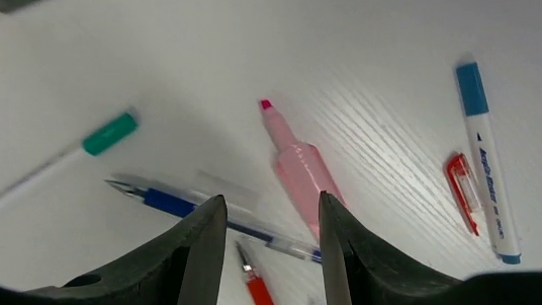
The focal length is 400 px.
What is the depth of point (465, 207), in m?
0.238
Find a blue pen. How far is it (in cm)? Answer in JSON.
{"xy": [168, 203], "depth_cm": 23.0}
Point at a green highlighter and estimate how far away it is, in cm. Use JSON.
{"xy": [109, 134], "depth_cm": 22.9}
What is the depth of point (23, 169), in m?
0.235
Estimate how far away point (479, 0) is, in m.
0.235
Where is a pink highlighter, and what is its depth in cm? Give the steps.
Location: (300, 167)
Edges: (279, 175), (320, 153)
Apparent size = sqrt((320 - 279)^2 + (175 - 153)^2) = 47 px
True size: about 2.7 cm
Distance from the camera = focal length * true size / apparent size = 400 * 2.7 / 47 = 23.0 cm
